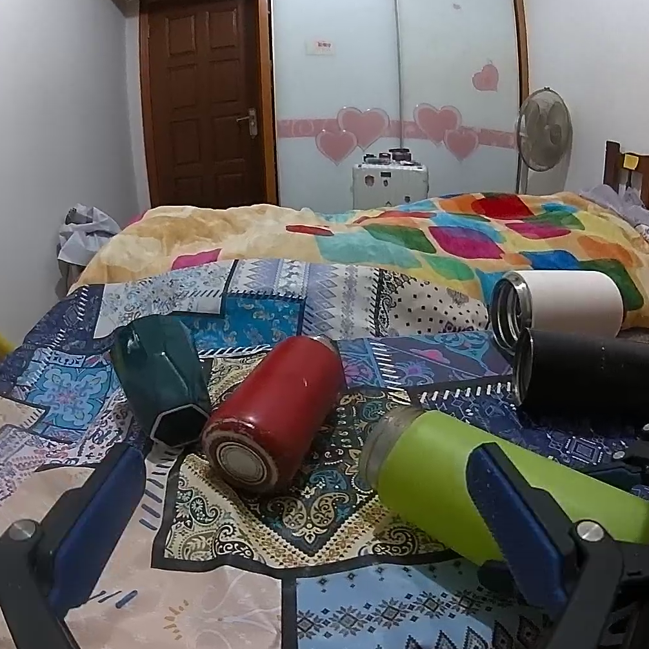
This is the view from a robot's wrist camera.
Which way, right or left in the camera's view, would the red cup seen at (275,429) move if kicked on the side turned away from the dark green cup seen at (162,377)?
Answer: left
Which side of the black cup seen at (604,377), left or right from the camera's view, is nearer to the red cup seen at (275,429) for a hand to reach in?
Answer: left
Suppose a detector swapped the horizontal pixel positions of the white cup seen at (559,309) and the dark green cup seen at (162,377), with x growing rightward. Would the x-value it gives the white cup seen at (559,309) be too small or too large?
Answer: too small
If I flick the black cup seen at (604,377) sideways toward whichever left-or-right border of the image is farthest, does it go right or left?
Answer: left
